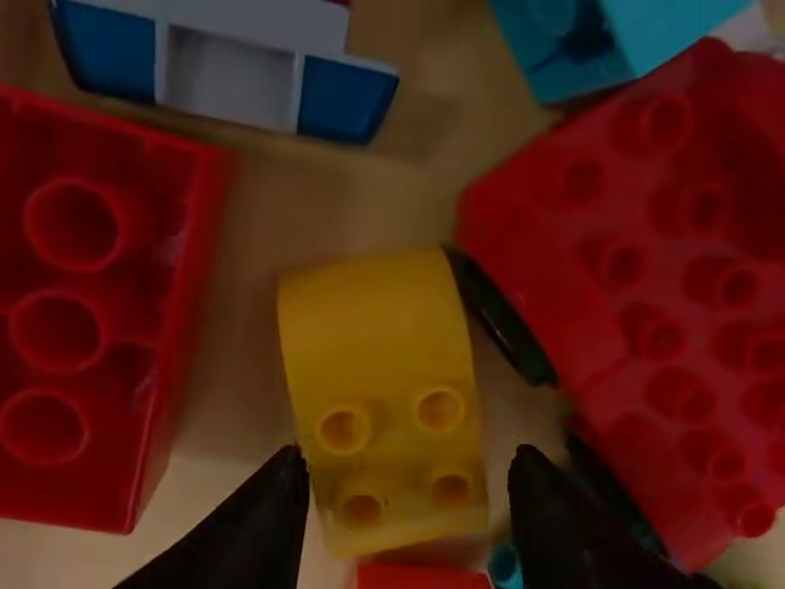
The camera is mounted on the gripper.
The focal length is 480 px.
With the gripper camera view in mind, would the yellow block seen at (x=380, y=374) be narrower than 0.7 in? Answer: No.
How far should the yellow block seen at (x=380, y=374) move left/right, up/down and forward/back, in the camera's frame, to reach where the red block seen at (x=113, y=203) is? Answer: 1.5 in left, then 1.1 in up, then 0.5 in back.
